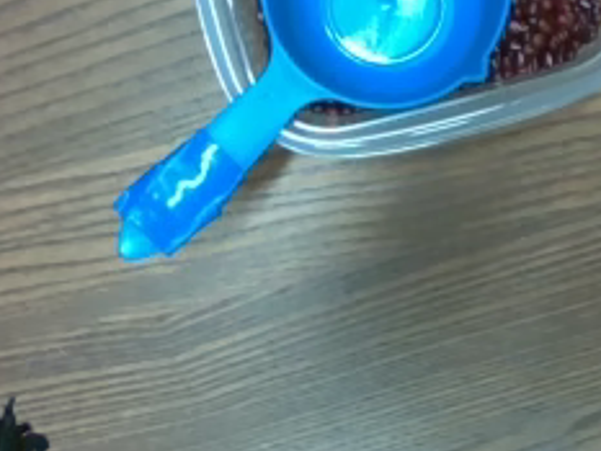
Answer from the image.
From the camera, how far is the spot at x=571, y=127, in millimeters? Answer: 356
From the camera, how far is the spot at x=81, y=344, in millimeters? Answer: 392
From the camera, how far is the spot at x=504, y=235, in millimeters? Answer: 366
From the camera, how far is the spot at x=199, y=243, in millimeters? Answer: 380
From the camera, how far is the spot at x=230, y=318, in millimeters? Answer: 384
